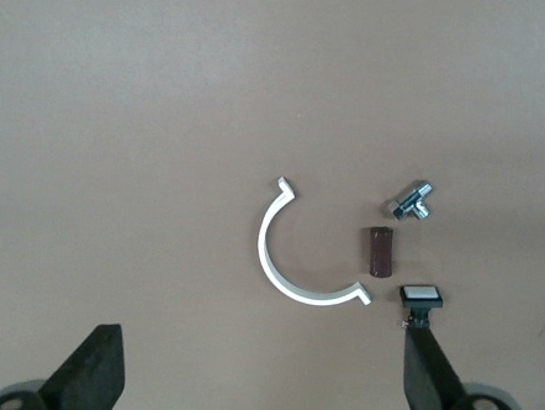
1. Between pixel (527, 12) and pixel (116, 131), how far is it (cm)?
about 53.4 cm
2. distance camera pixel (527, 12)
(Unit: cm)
about 54.8 cm
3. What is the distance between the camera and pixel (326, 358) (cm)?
about 67.8 cm
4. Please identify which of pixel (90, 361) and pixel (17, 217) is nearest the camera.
pixel (90, 361)
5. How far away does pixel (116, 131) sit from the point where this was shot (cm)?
about 62.6 cm
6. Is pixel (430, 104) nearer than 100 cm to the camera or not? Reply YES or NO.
YES
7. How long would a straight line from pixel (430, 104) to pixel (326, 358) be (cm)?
about 37.3 cm
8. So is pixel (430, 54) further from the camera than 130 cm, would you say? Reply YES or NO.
NO
